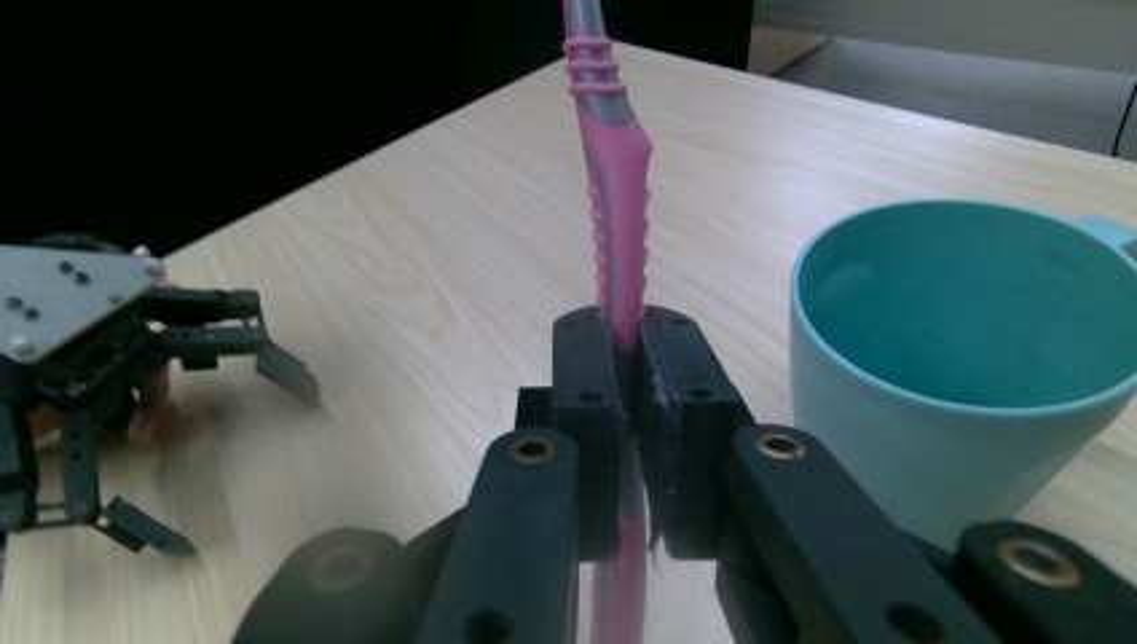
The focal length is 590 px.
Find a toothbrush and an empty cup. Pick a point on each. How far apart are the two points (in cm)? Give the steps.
Toothbrush: pixel (615, 229), depth ≈ 9.5 cm
Empty cup: pixel (966, 363), depth ≈ 20.9 cm
Gap across the image ≈ 13.9 cm
Depth gap = 20.9 - 9.5 = 11.4 cm
Distance = √(gap across the image² + depth gap²) = √(13.9² + 11.4²) = 18.0 cm
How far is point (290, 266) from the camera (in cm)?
45.1
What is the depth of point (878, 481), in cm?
17.0
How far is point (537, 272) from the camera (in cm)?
37.5
